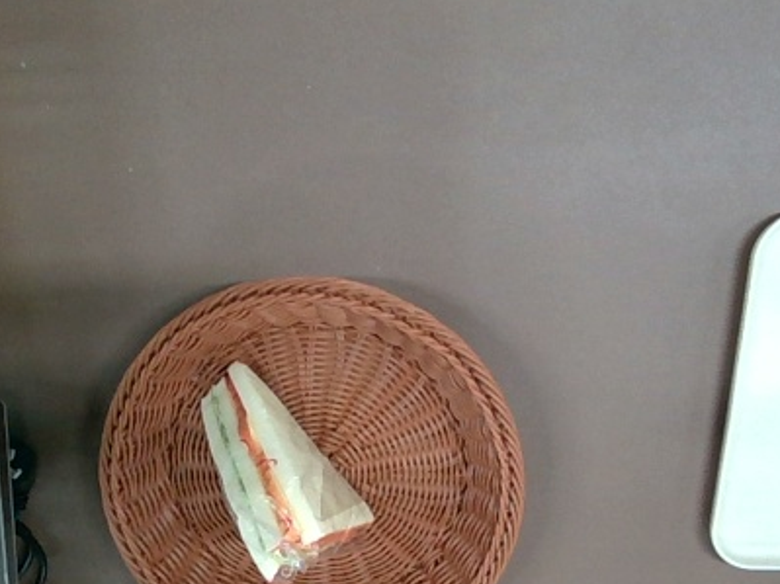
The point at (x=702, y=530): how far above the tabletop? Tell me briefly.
It's 0.0 cm up.
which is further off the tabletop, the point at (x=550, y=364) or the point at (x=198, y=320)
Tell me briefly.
It's the point at (x=198, y=320).
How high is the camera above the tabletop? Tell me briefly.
It's 53.7 cm up.
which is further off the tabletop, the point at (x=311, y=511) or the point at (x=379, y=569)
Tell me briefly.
The point at (x=311, y=511) is higher.
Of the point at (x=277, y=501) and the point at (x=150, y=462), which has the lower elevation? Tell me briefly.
The point at (x=150, y=462) is lower.
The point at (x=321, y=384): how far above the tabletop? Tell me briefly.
Its height is 1.8 cm.
